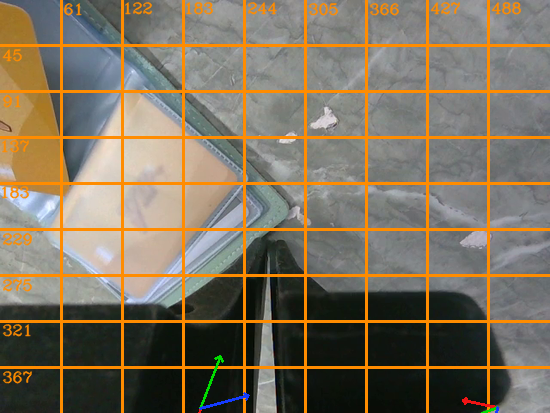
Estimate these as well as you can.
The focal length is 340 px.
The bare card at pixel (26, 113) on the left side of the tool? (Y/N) Y
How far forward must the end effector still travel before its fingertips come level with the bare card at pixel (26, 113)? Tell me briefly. Estimated 1.9cm.
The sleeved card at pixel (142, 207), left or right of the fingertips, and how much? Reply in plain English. 5.7cm to the left to line up with the sleeved card at pixel (142, 207).
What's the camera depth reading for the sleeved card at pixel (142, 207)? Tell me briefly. Roughly 14.5cm.
